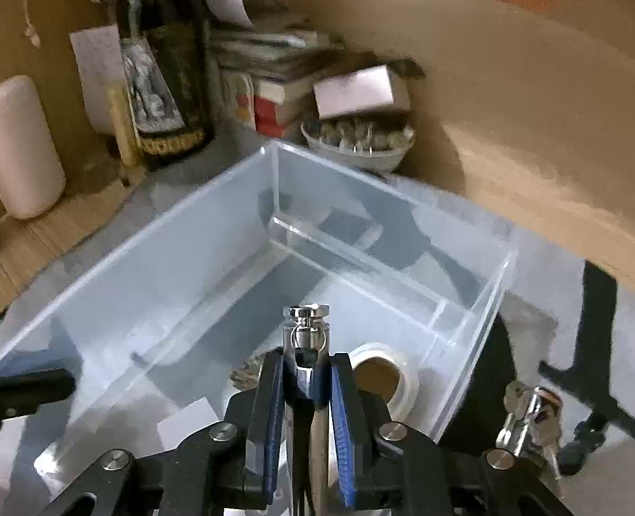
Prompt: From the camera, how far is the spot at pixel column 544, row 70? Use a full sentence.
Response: The distance from the camera to the spot at pixel column 544, row 70 is 23.6 cm.

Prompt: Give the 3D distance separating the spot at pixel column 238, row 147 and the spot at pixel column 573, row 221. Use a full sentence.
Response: The 3D distance between the spot at pixel column 238, row 147 and the spot at pixel column 573, row 221 comes to 35.4 cm.

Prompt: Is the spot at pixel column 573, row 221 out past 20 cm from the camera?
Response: Yes

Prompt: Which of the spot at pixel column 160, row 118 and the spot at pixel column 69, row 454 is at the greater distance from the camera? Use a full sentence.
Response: In terms of distance to the camera, between the spot at pixel column 160, row 118 and the spot at pixel column 69, row 454 the larger belongs to the spot at pixel column 160, row 118.

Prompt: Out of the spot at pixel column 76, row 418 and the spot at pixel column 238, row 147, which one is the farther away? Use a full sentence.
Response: When the spot at pixel column 76, row 418 and the spot at pixel column 238, row 147 are compared by camera distance, the farther is the spot at pixel column 238, row 147.

